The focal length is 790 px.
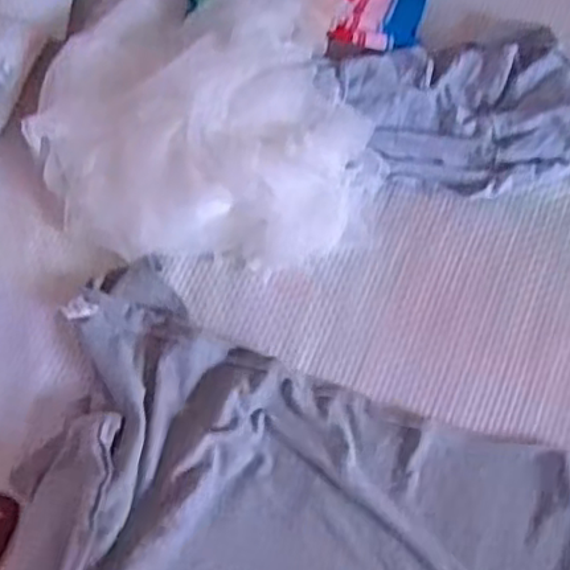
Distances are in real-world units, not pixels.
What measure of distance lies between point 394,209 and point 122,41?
37.6 cm

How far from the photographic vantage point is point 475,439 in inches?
32.80

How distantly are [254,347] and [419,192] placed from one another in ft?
0.916

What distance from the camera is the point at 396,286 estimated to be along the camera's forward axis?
3.046ft

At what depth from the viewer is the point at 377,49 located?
1.036m

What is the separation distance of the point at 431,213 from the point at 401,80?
0.180 m

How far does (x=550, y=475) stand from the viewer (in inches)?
31.86

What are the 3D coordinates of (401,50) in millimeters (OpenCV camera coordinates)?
(146, -291, 1029)

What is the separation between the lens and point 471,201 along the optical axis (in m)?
0.965

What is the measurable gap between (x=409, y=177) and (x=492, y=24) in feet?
0.851

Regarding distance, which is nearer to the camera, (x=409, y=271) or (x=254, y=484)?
(x=254, y=484)

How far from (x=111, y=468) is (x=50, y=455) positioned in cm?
10.1

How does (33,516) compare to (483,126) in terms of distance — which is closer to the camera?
(33,516)

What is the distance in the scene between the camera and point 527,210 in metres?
0.957

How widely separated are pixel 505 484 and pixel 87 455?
0.433 metres

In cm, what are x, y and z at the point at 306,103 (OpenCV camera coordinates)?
(2.4, -20.6, 93.2)

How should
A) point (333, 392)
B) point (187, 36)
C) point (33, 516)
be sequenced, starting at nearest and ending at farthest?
point (33, 516), point (333, 392), point (187, 36)

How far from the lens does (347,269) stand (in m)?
0.931

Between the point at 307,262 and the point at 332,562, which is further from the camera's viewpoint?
the point at 307,262

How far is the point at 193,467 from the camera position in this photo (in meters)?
0.810

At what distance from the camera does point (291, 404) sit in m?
0.852

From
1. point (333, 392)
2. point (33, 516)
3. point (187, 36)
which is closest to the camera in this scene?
point (33, 516)

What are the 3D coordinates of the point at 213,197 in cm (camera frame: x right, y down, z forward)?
(-7.8, -9.4, 87.4)
